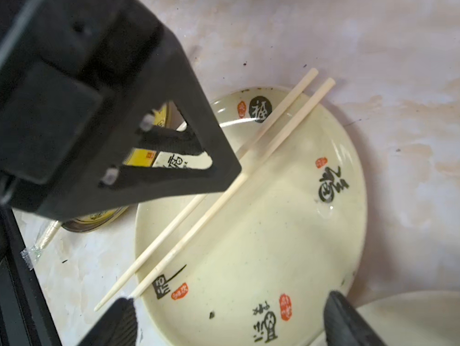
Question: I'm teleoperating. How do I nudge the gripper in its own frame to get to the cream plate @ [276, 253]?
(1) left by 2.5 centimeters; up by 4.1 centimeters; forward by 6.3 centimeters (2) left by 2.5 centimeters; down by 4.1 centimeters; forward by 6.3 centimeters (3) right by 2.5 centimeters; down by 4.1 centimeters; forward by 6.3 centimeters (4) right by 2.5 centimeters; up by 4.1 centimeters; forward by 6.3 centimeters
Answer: 3

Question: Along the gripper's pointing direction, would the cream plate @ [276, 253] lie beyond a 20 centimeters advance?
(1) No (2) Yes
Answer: 1

